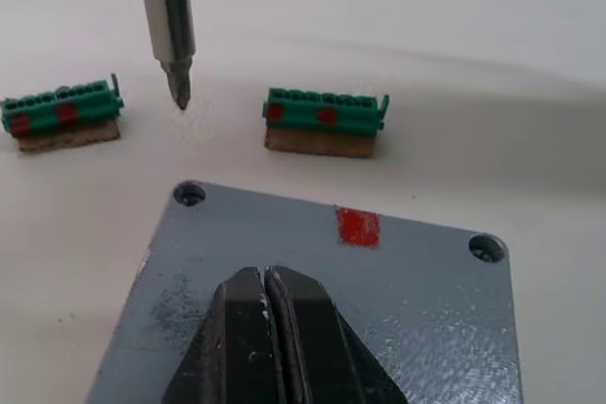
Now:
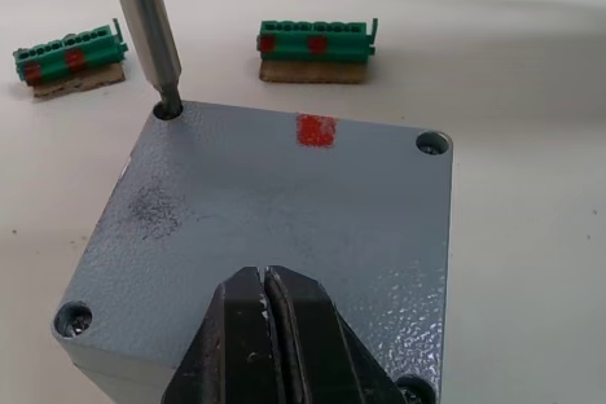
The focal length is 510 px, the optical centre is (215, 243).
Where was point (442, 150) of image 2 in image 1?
[496, 257]
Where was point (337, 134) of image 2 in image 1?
[381, 232]
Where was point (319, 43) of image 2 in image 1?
[328, 115]
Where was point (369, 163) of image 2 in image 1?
[420, 269]
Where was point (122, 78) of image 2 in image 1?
[117, 135]
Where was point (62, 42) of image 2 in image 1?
[55, 94]
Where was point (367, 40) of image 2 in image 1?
[377, 115]
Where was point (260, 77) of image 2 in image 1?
[265, 144]
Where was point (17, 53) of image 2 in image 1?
[4, 103]
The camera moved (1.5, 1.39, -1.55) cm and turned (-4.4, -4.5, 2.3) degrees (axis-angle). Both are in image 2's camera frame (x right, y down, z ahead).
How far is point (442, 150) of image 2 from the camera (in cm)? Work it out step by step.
Same point in image 1: (496, 257)
Lens distortion: small
With the camera's turn undone = (496, 257) rotated by (4.4, 4.5, -2.3) degrees = (551, 205)
Shift in x = 551 - 442 = 109 px
Pixels from centre = 551 - 215 = 336 px
Depth = (focal length · move right - pixels from centre · move ahead) / shift = (510 · 1.5 - 336 · (-1.55)) / 109 = (765 - (-520.8)) / 109 = 1285.8 / 109 = 11.8 cm
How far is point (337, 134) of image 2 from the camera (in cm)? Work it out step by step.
Same point in image 1: (381, 232)
Lens distortion: small
With the camera's turn undone = (381, 232) rotated by (4.4, 4.5, -2.3) degrees = (426, 184)
Shift in x = 426 - 337 = 89 px
Pixels from centre = 426 - 215 = 211 px
Depth = (focal length · move right - pixels from centre · move ahead) / shift = (510 · 1.5 - 211 · (-1.55)) / 89 = (765 - (-327.05)) / 89 = 1092.05 / 89 = 12.3 cm
